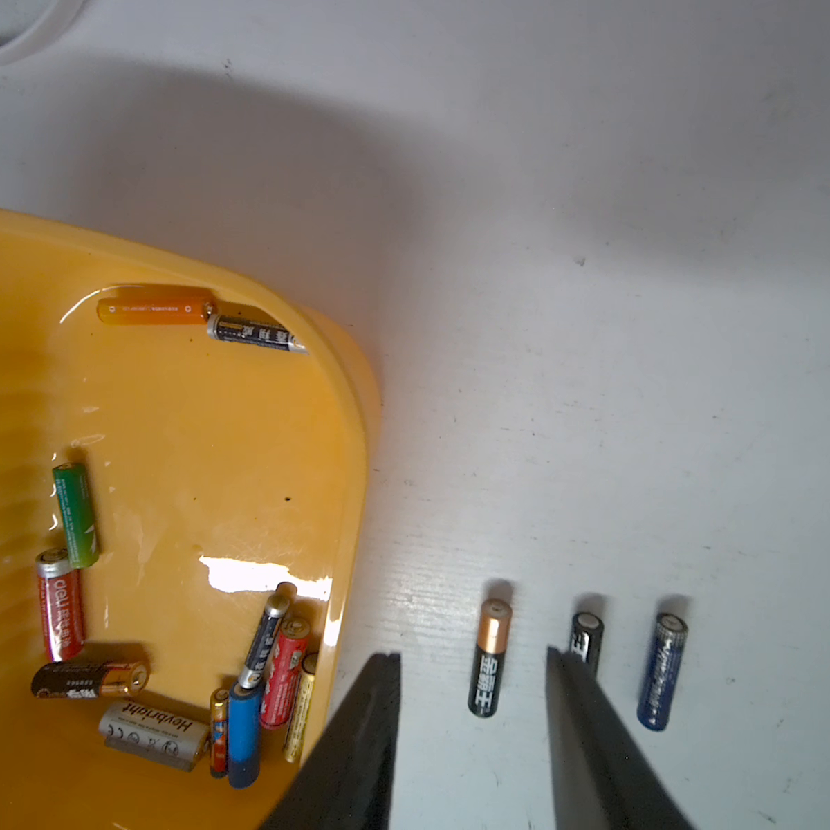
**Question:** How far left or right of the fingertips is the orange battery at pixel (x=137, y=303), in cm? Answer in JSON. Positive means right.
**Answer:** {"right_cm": -13.0}

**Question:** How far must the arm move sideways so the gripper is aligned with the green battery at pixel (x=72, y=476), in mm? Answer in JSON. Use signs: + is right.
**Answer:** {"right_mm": -169}

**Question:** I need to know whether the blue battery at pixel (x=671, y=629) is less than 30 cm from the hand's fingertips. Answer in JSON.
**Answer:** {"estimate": true}

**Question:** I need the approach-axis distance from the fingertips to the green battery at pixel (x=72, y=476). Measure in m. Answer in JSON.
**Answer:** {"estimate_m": 0.102}

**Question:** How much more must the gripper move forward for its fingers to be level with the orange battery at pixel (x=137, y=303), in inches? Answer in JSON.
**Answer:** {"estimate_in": 4.6}

